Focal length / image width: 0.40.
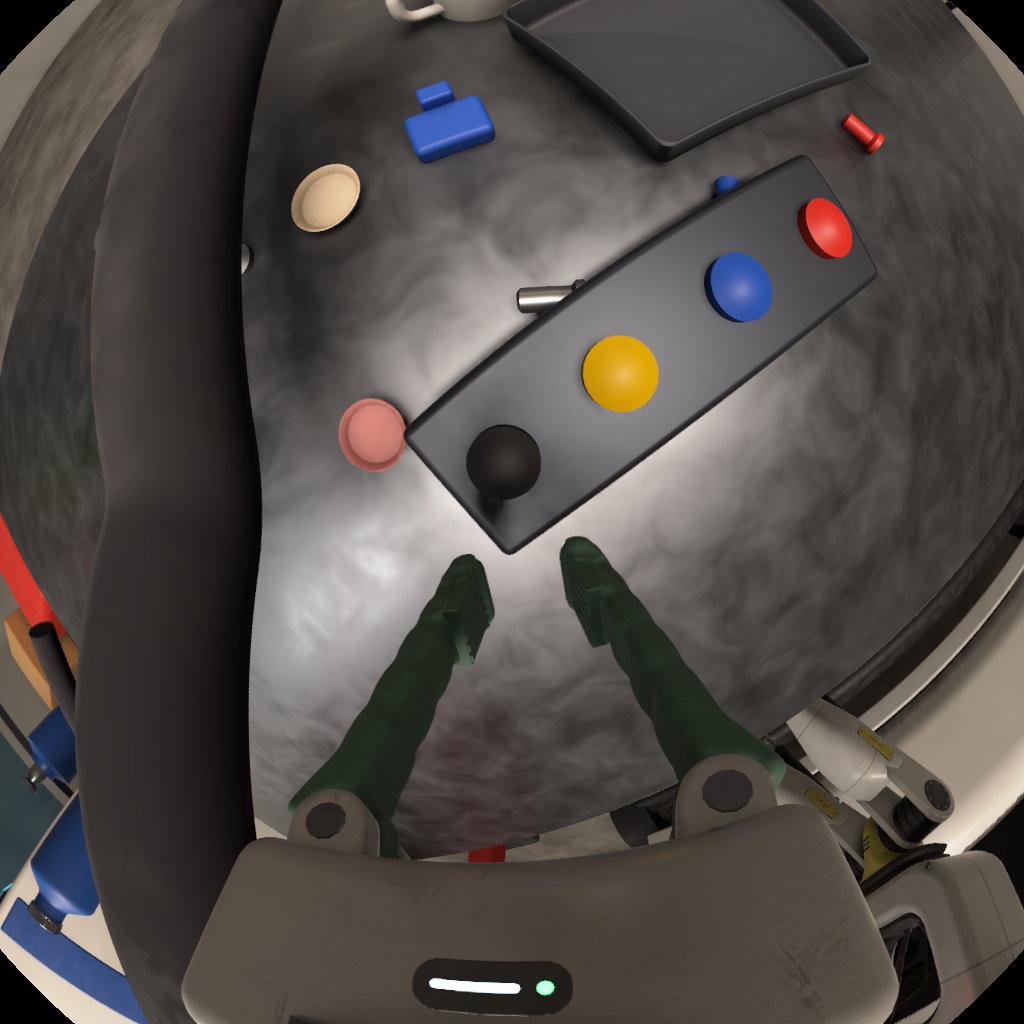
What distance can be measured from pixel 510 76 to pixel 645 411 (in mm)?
259

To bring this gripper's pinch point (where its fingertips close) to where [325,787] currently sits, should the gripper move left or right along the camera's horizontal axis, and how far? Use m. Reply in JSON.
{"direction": "left", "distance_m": 0.048}

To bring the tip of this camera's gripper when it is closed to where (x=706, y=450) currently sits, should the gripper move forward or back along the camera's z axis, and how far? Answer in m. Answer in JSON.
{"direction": "forward", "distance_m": 0.077}

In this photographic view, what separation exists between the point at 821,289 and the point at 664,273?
0.325 ft

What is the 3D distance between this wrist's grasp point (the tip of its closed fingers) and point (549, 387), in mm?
91

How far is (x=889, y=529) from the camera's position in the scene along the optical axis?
26.2 cm

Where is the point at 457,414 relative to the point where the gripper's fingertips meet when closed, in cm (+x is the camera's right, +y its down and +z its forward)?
(-3.3, -7.7, 1.9)

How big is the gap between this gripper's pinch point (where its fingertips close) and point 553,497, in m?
0.05

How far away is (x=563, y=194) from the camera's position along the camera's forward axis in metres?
0.20

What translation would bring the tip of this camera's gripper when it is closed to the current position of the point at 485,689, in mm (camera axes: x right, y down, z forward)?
(-29, 126, 158)

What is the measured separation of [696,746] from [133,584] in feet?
0.51

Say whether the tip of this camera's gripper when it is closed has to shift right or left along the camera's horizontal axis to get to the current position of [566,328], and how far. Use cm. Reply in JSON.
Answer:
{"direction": "right", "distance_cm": 1.9}

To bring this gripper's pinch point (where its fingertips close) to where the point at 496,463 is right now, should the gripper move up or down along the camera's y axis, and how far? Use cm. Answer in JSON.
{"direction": "up", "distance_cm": 5.2}

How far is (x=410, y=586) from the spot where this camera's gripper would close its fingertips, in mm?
152

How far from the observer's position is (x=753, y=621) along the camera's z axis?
298 millimetres

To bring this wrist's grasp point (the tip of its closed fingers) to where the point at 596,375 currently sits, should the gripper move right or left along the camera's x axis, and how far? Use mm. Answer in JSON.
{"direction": "right", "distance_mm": 32}

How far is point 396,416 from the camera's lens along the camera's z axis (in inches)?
9.69

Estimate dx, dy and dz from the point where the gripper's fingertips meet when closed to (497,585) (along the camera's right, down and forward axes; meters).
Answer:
(-0.017, 0.024, 0.120)

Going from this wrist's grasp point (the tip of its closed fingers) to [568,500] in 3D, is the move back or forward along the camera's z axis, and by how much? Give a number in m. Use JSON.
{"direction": "forward", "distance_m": 0.032}

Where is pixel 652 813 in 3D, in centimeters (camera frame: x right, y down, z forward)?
(51.0, 109.4, 112.7)
